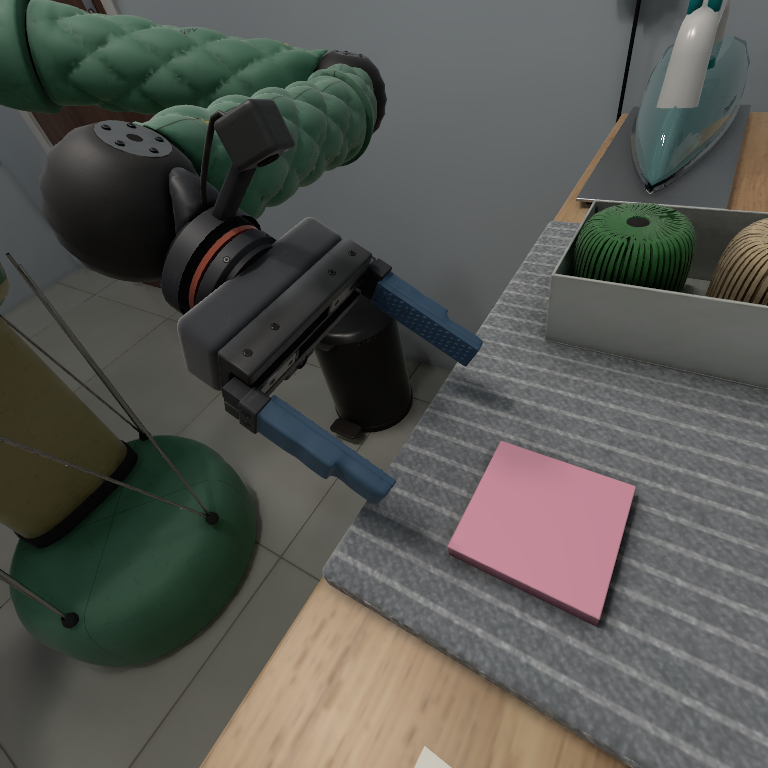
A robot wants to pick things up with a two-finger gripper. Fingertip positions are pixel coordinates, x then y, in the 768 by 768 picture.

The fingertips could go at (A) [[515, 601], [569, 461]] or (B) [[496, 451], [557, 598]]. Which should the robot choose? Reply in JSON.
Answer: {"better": "A", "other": "too_narrow"}

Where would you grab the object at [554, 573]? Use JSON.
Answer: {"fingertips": [[465, 492], [632, 560]]}

